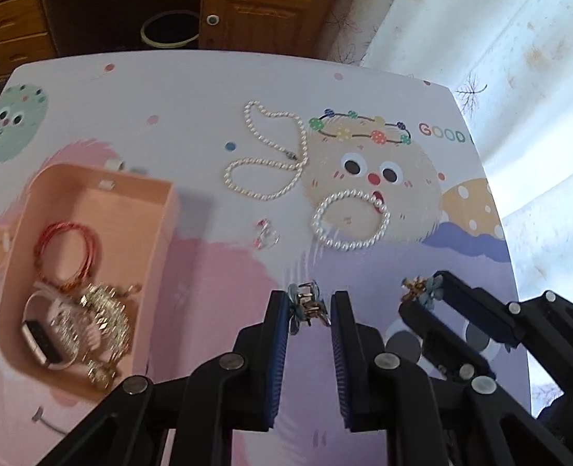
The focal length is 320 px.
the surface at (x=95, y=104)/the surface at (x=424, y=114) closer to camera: surface at (x=95, y=104)
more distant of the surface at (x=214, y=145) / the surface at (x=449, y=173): surface at (x=449, y=173)
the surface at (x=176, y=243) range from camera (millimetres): 267
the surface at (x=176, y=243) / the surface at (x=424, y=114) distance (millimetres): 355
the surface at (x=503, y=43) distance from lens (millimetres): 299
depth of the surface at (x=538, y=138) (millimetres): 283
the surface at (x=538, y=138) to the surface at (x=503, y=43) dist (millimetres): 143
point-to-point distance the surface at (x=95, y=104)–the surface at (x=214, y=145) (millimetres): 156
